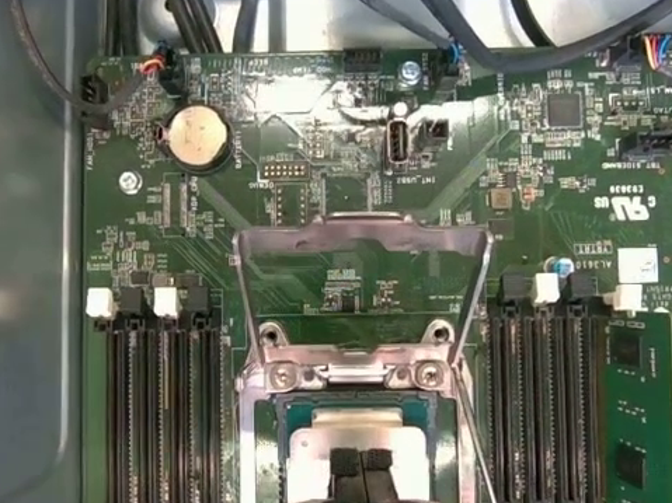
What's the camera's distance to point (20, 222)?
15.4cm

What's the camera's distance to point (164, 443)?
17.8cm

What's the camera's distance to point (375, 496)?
12.8cm

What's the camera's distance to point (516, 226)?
18.5cm

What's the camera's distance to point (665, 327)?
15.0cm

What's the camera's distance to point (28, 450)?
15.4cm

